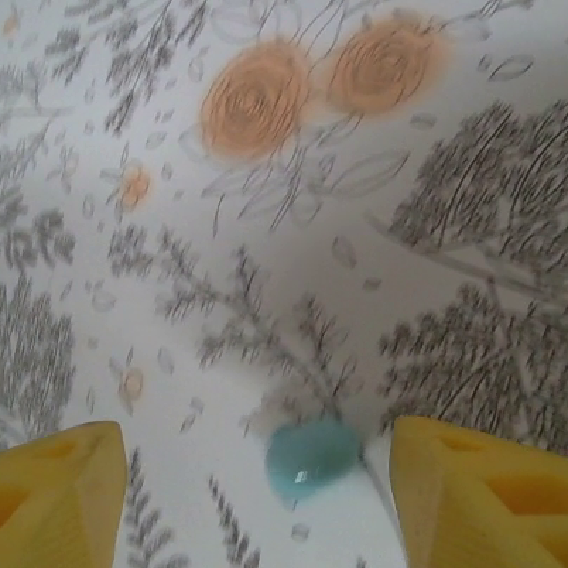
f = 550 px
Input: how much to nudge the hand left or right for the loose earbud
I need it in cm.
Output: right by 1.2 centimetres
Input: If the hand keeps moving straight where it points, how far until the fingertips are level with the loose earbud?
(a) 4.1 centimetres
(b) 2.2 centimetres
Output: b
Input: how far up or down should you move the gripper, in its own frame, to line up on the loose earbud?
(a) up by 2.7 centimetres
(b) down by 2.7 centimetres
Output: b
